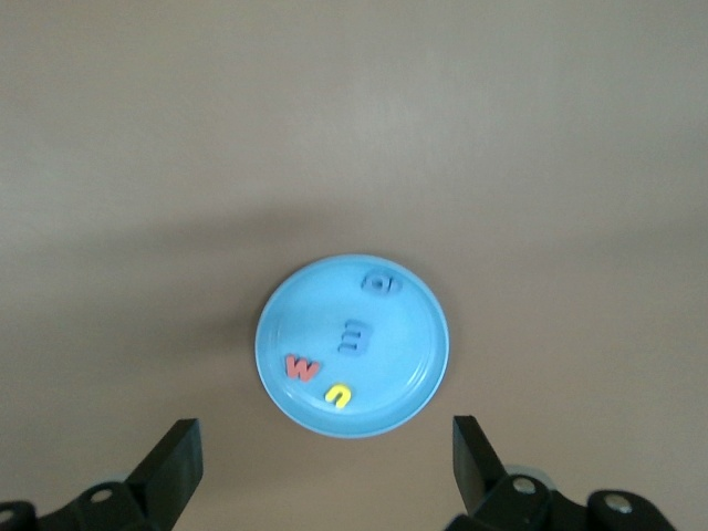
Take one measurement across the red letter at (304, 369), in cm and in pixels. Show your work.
True span ≈ 3.2 cm
Edge pixels: (286, 364), (315, 373)
Apparent span = sqrt((315 - 286)^2 + (373 - 364)^2) = 30 px
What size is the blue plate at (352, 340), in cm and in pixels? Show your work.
True span ≈ 19.7 cm
Edge pixels: (256, 346), (448, 346)
Apparent span = 448 - 256 = 192 px
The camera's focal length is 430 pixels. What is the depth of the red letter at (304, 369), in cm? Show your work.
Depth = focal length * true span / apparent span = 430 * 3.2 / 30 = 45.9 cm
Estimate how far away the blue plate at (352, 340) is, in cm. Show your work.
Depth = focal length * true span / apparent span = 430 * 19.7 / 192 = 44.1 cm
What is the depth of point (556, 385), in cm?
48.3
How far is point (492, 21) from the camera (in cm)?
39.7
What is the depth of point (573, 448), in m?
0.503
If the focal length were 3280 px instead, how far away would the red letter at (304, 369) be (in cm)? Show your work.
Depth = focal length * true span / apparent span = 3280 * 3.2 / 30 = 349.9 cm
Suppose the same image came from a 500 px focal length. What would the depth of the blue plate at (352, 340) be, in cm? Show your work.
Depth = focal length * true span / apparent span = 500 * 19.7 / 192 = 51.3 cm
